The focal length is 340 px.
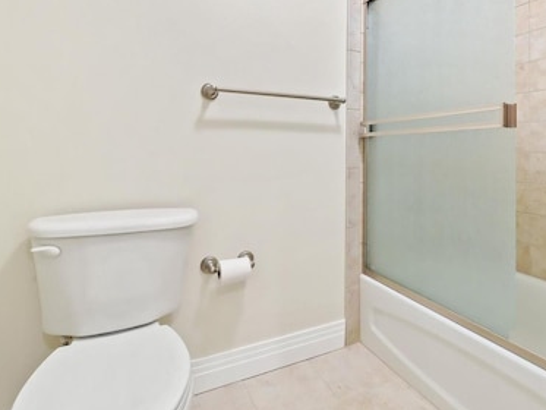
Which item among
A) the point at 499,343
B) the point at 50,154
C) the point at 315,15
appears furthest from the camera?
the point at 315,15

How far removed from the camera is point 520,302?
1.50m

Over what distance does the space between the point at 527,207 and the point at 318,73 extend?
3.98ft

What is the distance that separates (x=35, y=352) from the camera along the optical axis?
3.84ft

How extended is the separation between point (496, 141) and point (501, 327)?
0.56m

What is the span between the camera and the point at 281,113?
4.45ft

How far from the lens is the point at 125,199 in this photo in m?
1.19

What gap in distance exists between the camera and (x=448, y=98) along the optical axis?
1.08 m

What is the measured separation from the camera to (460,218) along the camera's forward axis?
1086 millimetres

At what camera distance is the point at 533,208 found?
59.5 inches

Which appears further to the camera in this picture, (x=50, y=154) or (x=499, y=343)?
(x=50, y=154)

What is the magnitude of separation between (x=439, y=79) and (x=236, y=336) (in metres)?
1.23

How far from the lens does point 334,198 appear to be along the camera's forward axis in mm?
1489

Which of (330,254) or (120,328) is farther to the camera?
(330,254)

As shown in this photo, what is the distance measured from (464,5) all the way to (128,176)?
1.23 metres

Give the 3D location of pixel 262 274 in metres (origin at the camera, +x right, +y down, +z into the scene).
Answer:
(-0.03, 0.27, 1.40)

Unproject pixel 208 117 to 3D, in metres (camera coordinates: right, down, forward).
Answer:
(-0.22, -0.32, 1.26)

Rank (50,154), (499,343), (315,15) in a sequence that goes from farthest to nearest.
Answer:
1. (315,15)
2. (50,154)
3. (499,343)

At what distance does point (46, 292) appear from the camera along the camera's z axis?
1035mm

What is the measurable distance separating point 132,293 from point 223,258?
0.36 m

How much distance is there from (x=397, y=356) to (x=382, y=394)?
16 centimetres

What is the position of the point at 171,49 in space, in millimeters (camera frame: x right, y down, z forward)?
(-332, -537, 1199)
